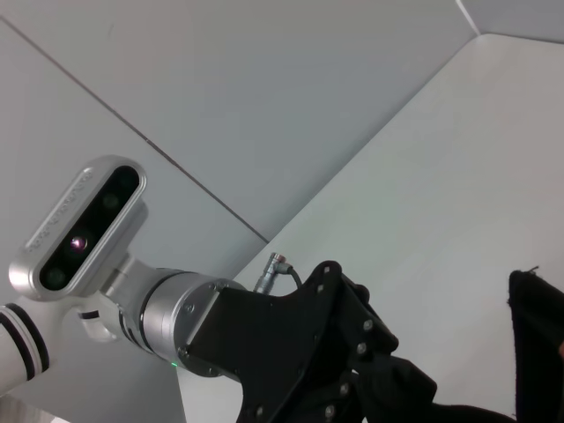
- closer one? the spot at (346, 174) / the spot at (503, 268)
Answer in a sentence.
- The nearer one is the spot at (503, 268).
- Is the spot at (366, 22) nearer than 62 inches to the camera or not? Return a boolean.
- True
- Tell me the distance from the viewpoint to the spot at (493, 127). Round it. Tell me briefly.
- Somewhere near 24 inches.
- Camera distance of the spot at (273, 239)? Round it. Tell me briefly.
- Estimated at 30 inches.
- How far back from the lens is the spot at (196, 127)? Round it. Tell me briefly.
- Close to 26 inches.
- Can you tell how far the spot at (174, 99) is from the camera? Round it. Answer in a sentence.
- The camera is 25 inches from the spot at (174, 99).
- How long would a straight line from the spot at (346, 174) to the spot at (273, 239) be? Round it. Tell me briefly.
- roughly 5 inches
